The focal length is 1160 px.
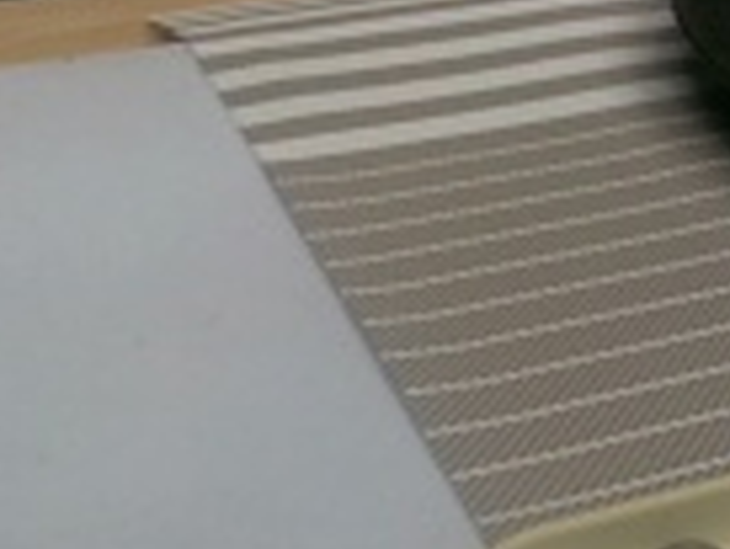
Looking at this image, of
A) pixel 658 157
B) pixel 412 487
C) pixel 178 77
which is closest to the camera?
pixel 412 487

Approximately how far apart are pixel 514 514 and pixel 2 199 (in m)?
0.165

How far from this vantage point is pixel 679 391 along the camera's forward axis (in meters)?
0.259

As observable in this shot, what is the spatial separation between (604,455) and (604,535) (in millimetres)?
35

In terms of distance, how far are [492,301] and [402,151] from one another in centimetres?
7.1

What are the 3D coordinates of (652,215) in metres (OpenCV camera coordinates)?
(0.076, -0.015, 0.317)

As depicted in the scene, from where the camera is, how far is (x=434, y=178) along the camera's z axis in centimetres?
32.7

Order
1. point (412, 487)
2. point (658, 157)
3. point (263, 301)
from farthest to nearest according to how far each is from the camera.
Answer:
point (658, 157), point (263, 301), point (412, 487)

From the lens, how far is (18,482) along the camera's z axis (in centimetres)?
22.7

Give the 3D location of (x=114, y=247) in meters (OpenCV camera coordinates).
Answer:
(-0.064, -0.006, 0.293)

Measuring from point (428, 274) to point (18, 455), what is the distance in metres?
0.110

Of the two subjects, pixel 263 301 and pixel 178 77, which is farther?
pixel 178 77

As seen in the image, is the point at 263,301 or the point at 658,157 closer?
the point at 263,301

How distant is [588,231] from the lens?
309mm

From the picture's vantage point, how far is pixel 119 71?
0.369 metres

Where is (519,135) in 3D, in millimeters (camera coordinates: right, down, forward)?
(44, -39, 347)

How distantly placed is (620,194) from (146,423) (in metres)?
0.152

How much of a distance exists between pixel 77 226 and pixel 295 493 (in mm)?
109

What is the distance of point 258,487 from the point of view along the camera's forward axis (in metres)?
0.229

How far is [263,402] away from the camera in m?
0.250

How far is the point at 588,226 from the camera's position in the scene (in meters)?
0.311

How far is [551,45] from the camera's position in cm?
39.6
